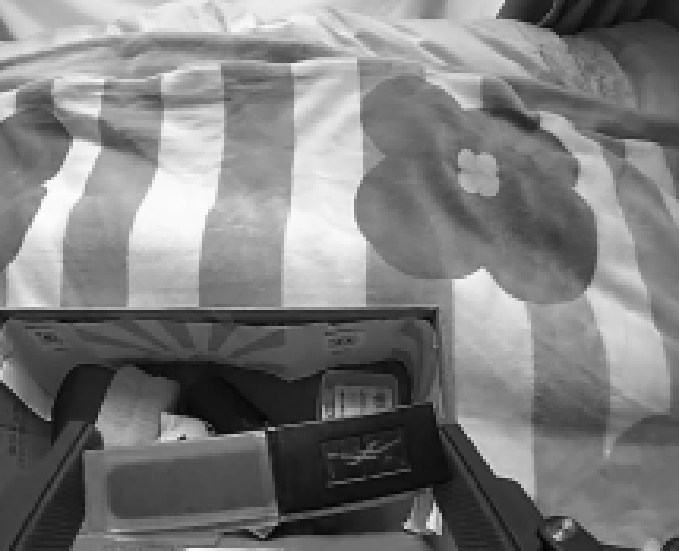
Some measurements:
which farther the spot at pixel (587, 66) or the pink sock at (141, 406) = spot at pixel (587, 66)
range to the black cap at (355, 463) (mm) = 98
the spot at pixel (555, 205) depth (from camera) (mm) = 428
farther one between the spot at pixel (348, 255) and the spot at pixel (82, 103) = spot at pixel (82, 103)
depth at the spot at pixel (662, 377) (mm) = 342
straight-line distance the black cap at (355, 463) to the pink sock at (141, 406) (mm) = 276
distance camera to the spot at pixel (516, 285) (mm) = 395
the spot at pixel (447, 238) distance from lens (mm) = 415
